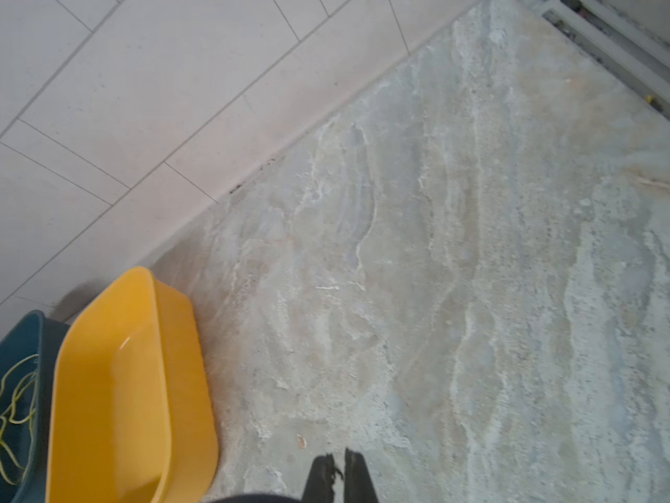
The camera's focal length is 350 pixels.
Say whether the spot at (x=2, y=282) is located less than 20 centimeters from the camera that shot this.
nope
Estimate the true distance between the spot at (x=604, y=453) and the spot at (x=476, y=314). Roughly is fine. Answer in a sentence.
It comes to 10 centimeters.
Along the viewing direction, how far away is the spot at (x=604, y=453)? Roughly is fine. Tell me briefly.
19 centimeters or so.
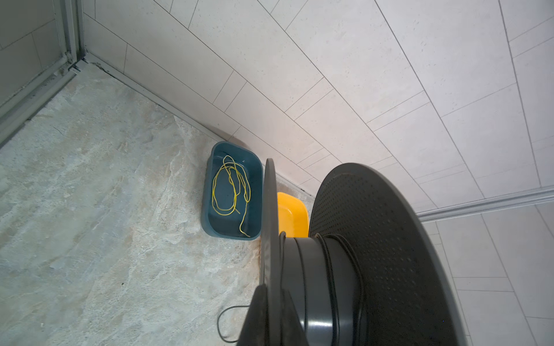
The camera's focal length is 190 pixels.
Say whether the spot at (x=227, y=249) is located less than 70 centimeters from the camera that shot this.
yep
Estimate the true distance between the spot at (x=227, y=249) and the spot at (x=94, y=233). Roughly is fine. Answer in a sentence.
It comes to 27 centimeters.
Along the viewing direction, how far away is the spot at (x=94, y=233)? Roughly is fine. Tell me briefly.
36 centimeters or so.
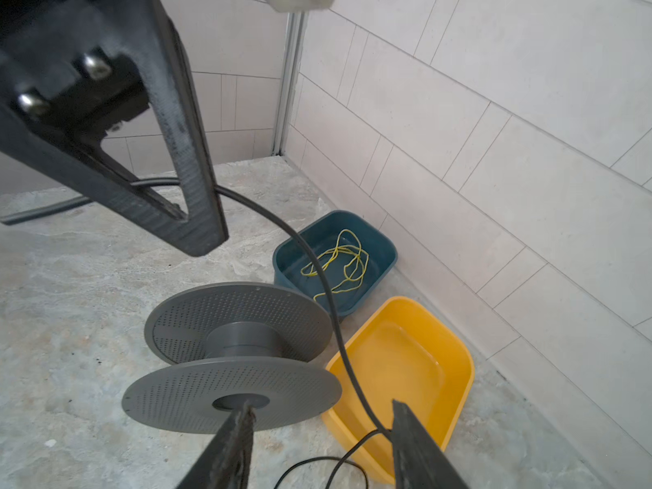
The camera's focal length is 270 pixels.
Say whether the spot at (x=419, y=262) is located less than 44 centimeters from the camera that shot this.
nope
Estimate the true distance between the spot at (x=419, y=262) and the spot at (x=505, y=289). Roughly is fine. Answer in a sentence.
It comes to 17 centimeters.
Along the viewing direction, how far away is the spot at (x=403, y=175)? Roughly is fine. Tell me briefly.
58 centimeters or so.
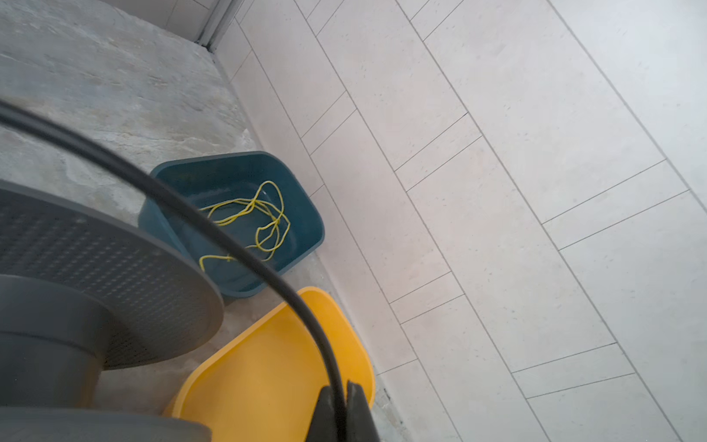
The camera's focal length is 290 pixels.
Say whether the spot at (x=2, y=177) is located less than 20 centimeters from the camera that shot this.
nope
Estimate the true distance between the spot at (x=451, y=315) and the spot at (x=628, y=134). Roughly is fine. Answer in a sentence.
It comes to 30 centimeters.
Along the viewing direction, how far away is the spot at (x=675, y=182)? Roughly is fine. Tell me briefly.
34 centimeters or so.
